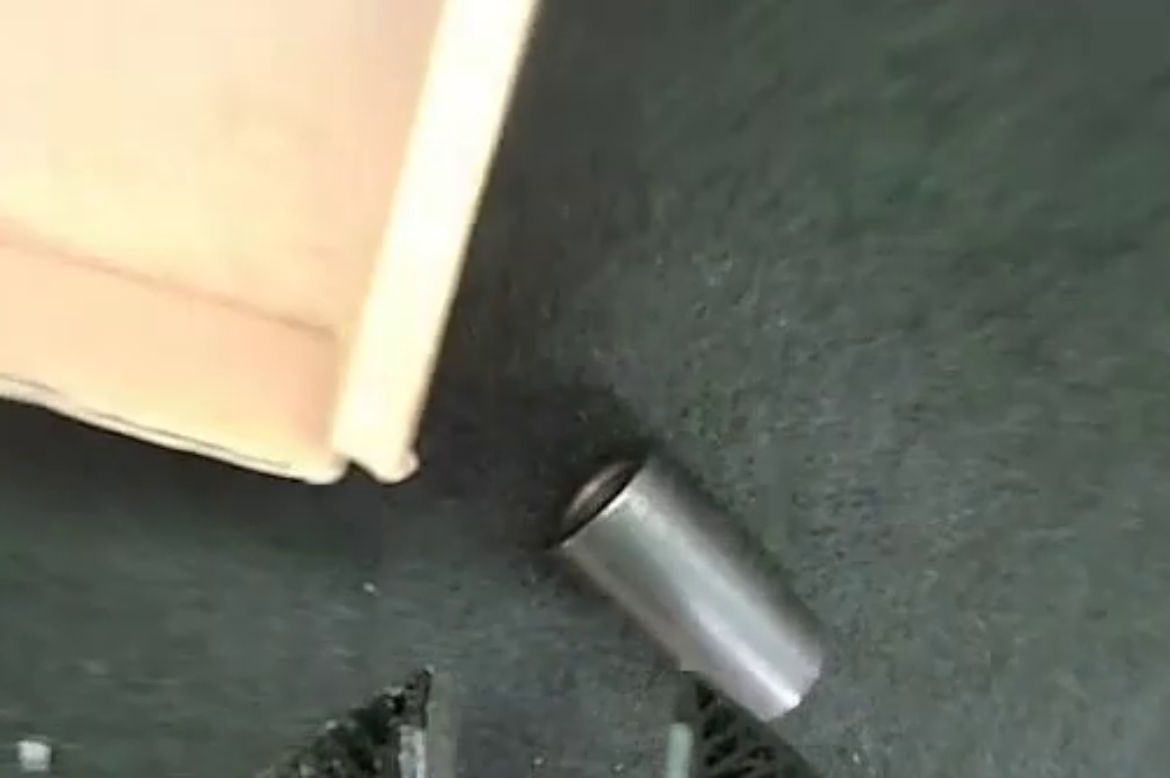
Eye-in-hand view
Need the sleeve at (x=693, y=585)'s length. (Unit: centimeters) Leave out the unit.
3.9

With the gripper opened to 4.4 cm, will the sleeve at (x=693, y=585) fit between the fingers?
Yes.

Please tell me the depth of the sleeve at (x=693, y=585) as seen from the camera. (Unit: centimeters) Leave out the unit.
13.2

